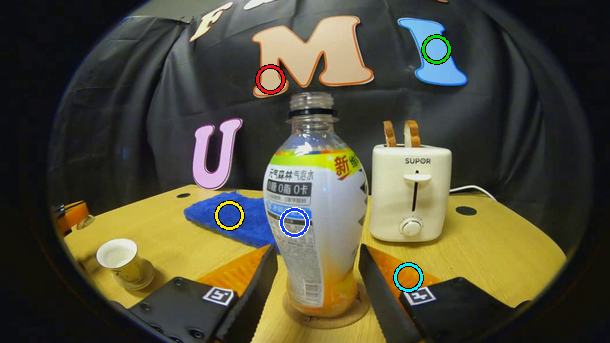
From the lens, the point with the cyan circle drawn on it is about 3.2 inches away.
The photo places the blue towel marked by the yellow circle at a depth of 13.8 inches.
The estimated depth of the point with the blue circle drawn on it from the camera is 3.7 inches.
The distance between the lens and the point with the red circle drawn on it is 21.4 inches.
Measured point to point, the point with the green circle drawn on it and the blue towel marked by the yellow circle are 29.6 inches apart.
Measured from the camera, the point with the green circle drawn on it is 12.7 inches away.
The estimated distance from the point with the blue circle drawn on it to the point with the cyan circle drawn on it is 3.2 inches.
